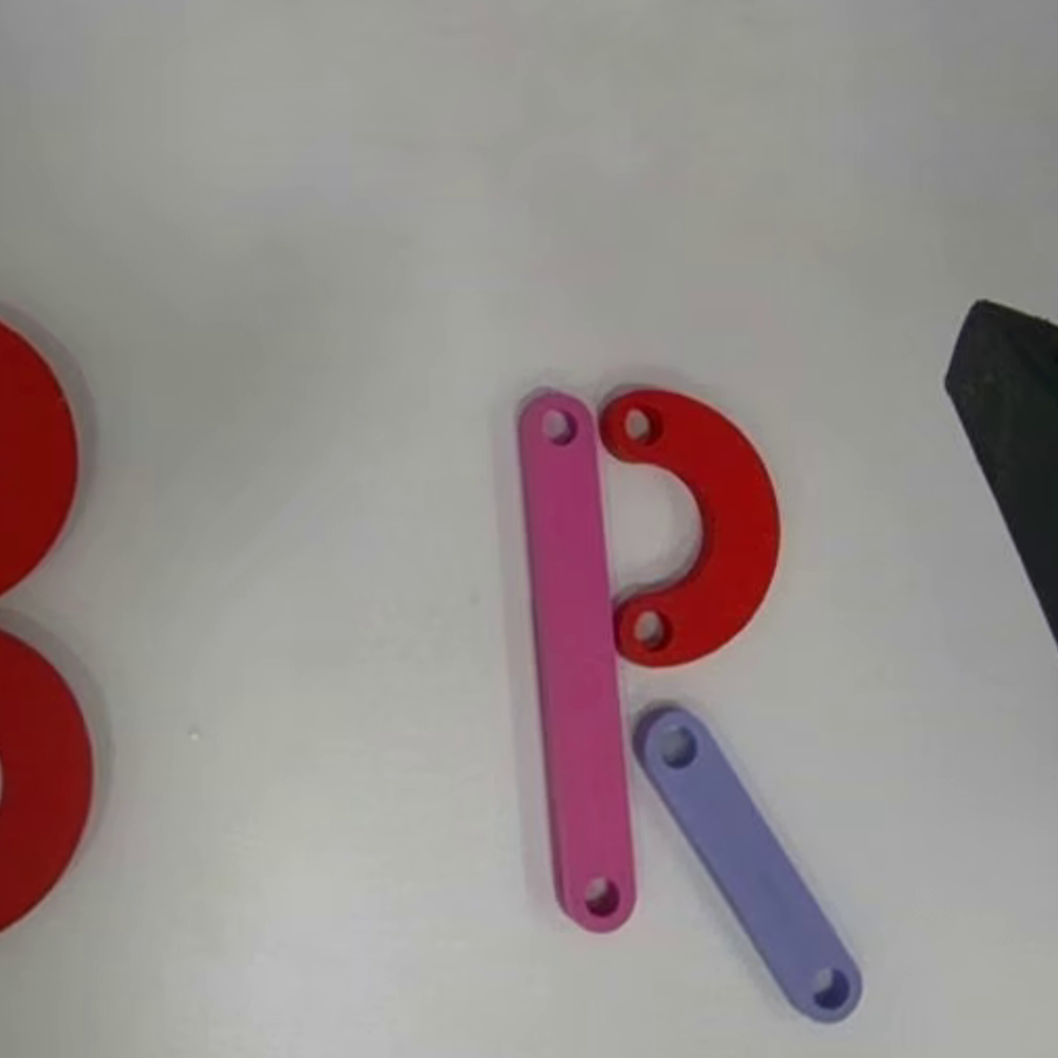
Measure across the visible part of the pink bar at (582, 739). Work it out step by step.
Actual size ≈ 13.2 cm
Edges: (551, 390), (600, 928)
Size in the image = sqrt((600 - 551)^2 + (928 - 390)^2) = 540 px
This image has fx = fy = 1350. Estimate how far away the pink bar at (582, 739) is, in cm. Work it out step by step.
Depth = focal length * actual size / size in the image = 1350 * 13.2 / 540 = 33.0 cm
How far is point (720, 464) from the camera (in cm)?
34.3
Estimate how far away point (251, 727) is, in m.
0.318
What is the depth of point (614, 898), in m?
0.325
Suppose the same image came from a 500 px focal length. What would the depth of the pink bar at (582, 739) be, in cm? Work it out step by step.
Depth = focal length * actual size / size in the image = 500 * 13.2 / 540 = 12.2 cm
